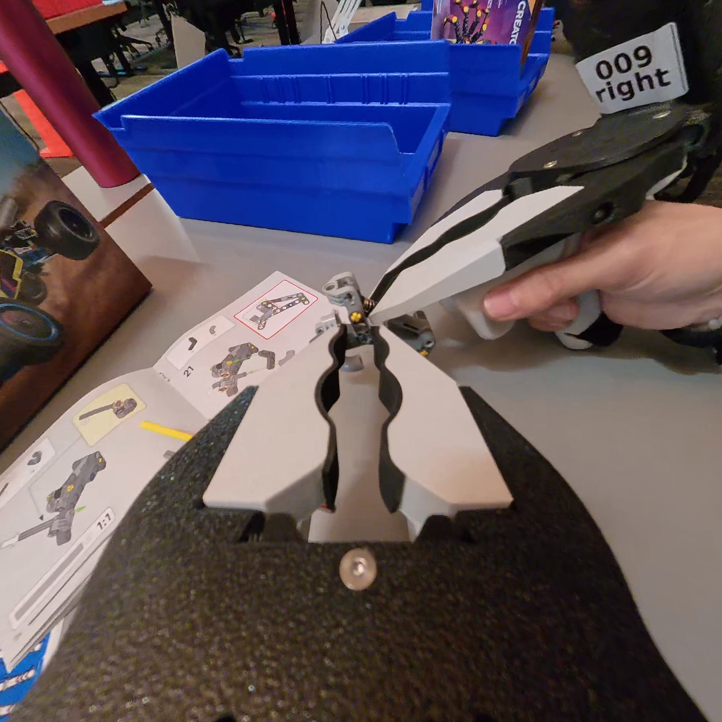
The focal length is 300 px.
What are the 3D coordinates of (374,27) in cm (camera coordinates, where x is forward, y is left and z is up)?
(53.4, -2.4, 58.7)

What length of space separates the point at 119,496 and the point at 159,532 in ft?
0.508

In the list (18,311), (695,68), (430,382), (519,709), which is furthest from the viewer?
(18,311)

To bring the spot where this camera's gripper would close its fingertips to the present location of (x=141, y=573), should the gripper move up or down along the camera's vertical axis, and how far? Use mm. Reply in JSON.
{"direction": "down", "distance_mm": 51}

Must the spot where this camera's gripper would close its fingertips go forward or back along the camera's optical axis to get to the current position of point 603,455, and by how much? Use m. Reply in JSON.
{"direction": "forward", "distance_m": 0.019}

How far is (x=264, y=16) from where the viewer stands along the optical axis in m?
3.890

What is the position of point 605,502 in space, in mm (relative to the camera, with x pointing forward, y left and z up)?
(159, -128, -74)

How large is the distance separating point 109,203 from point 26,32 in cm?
15.5

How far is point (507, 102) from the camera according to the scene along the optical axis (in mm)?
423

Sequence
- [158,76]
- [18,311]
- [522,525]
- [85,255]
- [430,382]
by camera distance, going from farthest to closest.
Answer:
[158,76]
[85,255]
[18,311]
[430,382]
[522,525]

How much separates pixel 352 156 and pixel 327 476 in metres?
0.244

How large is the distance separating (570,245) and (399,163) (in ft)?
0.465

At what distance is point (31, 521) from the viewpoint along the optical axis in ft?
0.563

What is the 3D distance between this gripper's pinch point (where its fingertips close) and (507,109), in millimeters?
486

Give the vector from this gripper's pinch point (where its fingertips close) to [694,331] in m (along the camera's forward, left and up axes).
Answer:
(0.009, -0.178, 0.001)

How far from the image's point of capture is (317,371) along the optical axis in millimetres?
102

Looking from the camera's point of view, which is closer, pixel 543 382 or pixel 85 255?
pixel 543 382

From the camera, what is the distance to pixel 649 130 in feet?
0.409

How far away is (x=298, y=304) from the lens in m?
0.261

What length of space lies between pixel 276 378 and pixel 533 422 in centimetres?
16.3

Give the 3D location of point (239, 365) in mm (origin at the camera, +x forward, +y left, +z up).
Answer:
(225, 90, -3)

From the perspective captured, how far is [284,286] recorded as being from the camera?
0.275 meters

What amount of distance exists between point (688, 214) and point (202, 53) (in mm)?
3617

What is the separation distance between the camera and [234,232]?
1.092 feet

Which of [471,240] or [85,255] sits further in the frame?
[85,255]

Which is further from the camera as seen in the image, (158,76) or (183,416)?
(158,76)

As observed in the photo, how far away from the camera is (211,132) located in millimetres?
250
